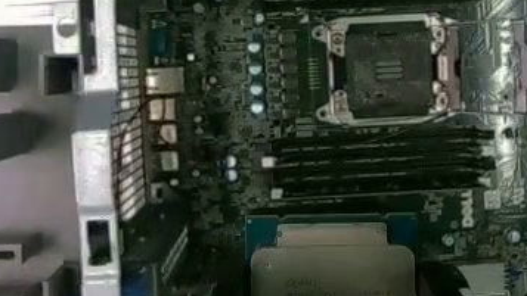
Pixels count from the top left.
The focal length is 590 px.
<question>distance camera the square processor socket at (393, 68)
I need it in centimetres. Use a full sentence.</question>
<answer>The square processor socket at (393, 68) is at a depth of 40.9 cm.</answer>
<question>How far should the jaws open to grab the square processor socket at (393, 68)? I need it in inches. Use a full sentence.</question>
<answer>The physical width of the square processor socket at (393, 68) comes out to 3.5 in.</answer>
